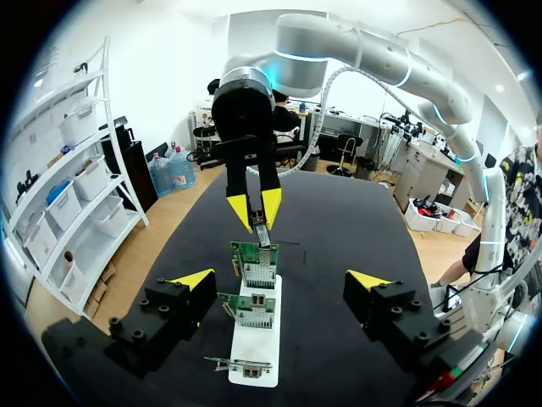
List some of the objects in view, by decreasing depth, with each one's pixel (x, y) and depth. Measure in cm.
- black stool: [347, 144], 196.4 cm
- plastic water bottle: [181, 170], 172.8 cm
- plastic water bottle: [158, 167], 156.2 cm
- white storage bin: [415, 221], 143.4 cm
- green circuit board: [257, 265], 25.6 cm
- green circuit board: [257, 310], 19.1 cm

